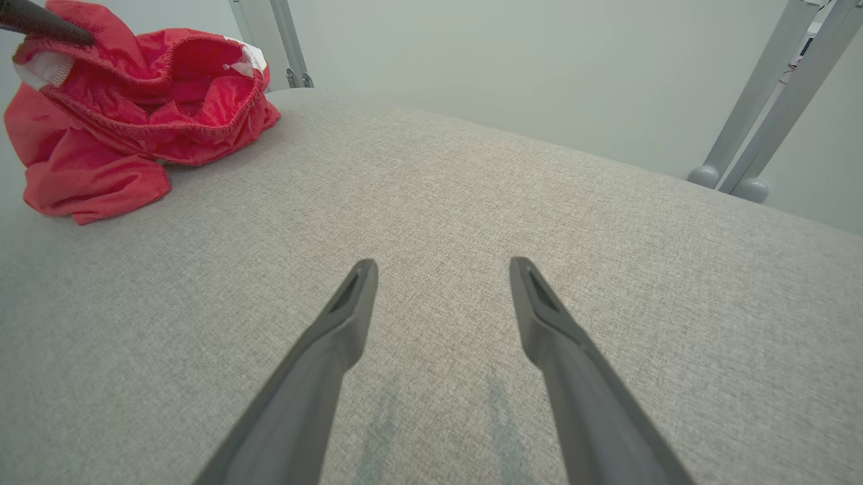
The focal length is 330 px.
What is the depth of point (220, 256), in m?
0.229
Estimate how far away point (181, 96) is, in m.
0.309
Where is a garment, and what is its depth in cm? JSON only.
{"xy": [129, 114], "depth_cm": 27.4}
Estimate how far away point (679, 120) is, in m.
0.502
